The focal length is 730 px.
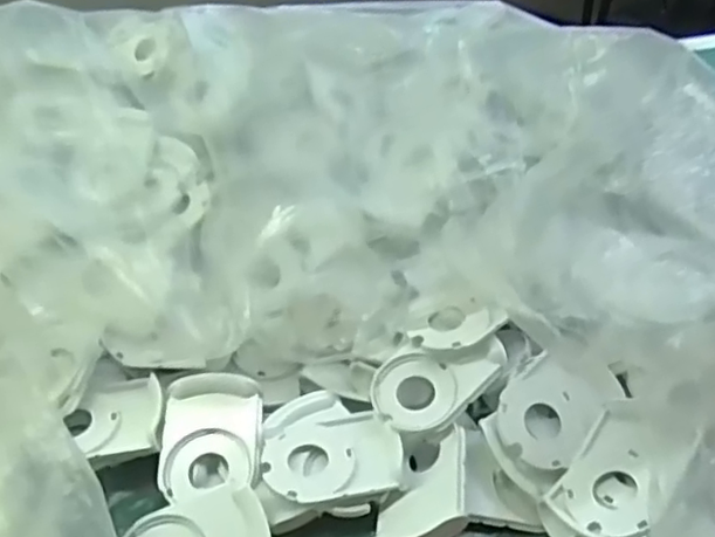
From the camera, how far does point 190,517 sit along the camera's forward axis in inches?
16.19

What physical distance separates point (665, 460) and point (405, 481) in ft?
0.470

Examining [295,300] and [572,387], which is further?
[295,300]

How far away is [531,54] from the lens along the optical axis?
0.493 meters

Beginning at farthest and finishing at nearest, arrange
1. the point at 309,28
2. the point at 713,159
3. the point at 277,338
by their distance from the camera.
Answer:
the point at 309,28 → the point at 277,338 → the point at 713,159

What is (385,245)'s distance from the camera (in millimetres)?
530

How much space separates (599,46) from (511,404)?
8.93 inches

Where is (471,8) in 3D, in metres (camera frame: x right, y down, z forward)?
(0.099, -0.224, 0.634)

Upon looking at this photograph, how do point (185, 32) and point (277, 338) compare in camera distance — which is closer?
point (277, 338)

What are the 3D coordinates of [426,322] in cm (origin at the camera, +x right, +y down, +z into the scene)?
(4.4, 3.4, 46.5)

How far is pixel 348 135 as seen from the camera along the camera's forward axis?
61.3cm

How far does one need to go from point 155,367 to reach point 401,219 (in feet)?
0.645

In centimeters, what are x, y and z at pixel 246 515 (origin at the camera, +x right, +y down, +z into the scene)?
(-6.1, 13.6, 40.7)

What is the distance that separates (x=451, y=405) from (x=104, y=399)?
22.0 cm

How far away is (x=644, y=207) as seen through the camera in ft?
1.596

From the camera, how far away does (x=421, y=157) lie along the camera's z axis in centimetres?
51.8

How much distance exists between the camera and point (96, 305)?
500 millimetres

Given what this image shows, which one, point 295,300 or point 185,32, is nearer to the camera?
point 295,300

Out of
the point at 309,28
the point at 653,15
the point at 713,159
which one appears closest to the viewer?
the point at 713,159

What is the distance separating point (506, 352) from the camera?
447 mm

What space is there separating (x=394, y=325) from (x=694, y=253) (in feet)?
0.641

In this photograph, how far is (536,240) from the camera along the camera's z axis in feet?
1.358

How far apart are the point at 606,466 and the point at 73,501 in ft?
0.931
